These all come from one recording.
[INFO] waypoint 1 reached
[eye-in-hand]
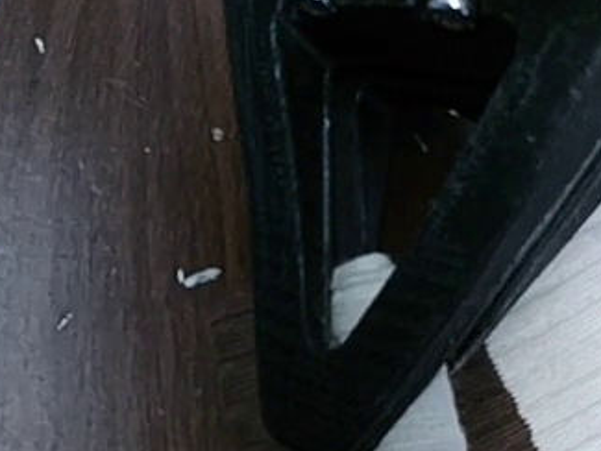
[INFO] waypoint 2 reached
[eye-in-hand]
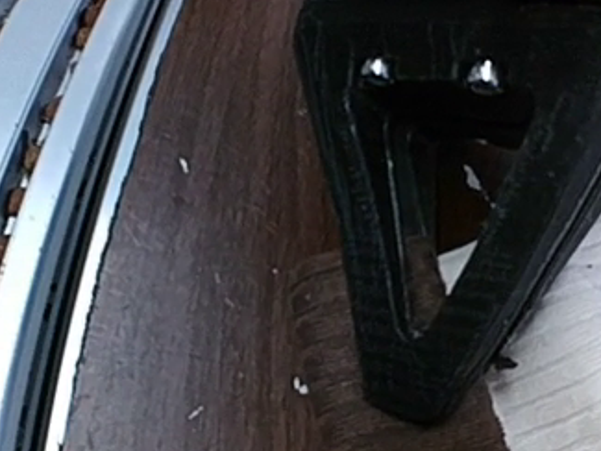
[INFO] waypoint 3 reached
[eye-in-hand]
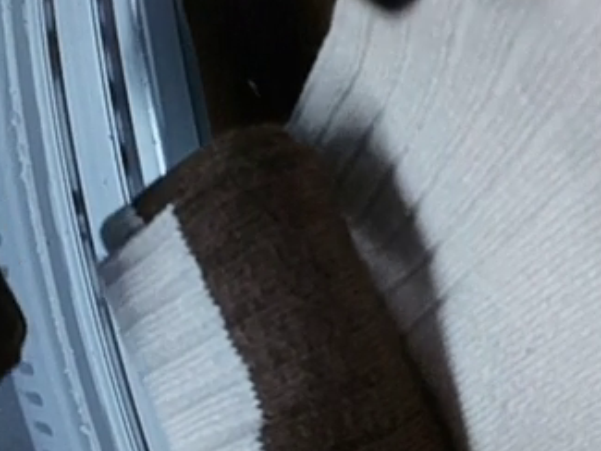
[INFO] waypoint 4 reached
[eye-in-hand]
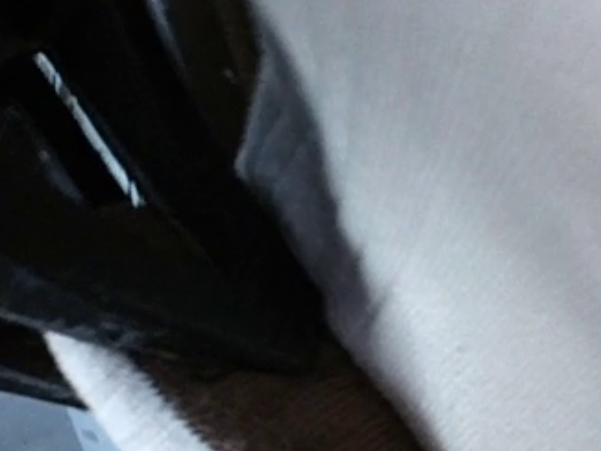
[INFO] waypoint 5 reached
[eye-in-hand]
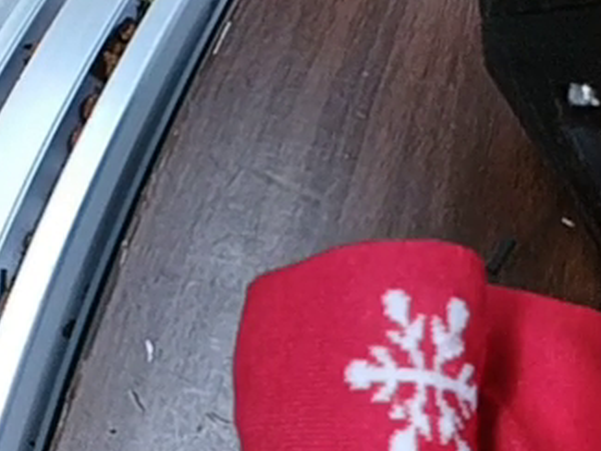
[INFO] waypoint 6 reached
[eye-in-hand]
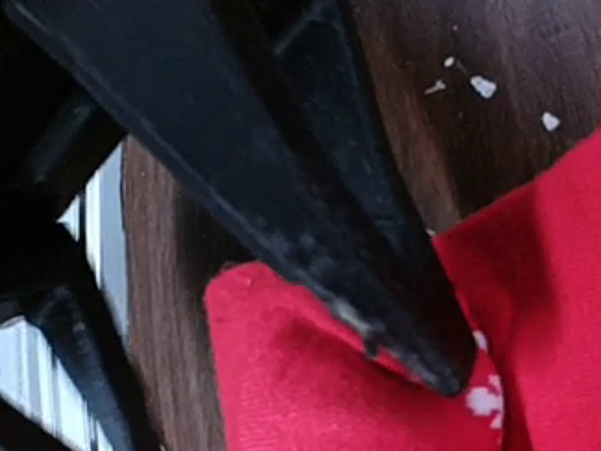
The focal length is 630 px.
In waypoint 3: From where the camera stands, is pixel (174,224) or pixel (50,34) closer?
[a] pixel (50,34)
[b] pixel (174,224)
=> [b] pixel (174,224)
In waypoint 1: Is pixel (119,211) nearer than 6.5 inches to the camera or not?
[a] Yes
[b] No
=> [a] Yes
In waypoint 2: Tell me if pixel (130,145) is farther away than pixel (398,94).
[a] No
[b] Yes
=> [b] Yes
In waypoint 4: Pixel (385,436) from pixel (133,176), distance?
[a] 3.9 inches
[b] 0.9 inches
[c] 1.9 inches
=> [c] 1.9 inches
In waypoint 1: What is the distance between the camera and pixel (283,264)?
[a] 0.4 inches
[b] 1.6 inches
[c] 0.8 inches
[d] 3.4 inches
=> [d] 3.4 inches
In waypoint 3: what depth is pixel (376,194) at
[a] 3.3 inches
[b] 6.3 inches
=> [a] 3.3 inches
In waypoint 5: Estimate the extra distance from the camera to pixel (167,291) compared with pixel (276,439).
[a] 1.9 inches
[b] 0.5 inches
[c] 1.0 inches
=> [a] 1.9 inches
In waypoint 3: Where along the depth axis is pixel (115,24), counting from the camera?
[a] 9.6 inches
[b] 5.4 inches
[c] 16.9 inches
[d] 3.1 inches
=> [b] 5.4 inches
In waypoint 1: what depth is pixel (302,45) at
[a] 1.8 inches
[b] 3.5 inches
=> [b] 3.5 inches
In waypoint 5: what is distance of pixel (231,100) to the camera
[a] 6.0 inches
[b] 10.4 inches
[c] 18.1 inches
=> [a] 6.0 inches
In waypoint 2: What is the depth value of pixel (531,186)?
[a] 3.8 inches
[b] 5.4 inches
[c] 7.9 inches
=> [a] 3.8 inches
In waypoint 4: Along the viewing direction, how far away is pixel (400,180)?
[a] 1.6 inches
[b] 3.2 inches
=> [b] 3.2 inches
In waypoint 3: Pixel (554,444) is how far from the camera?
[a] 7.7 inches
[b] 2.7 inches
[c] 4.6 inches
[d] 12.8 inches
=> [b] 2.7 inches
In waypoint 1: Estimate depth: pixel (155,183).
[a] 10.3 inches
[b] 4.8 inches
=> [b] 4.8 inches
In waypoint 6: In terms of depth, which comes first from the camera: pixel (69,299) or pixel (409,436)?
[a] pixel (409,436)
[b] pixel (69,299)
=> [a] pixel (409,436)
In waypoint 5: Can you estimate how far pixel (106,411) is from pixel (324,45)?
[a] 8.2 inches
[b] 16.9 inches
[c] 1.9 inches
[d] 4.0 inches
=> [d] 4.0 inches
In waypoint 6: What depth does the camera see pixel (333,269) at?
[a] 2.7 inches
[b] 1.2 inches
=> [a] 2.7 inches
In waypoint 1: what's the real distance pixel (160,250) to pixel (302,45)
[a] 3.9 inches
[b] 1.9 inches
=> [b] 1.9 inches
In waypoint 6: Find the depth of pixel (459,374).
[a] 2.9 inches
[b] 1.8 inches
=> [a] 2.9 inches
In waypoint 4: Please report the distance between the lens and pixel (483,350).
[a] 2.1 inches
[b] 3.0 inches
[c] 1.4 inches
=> [b] 3.0 inches
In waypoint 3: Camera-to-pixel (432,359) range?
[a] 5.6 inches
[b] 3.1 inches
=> [b] 3.1 inches
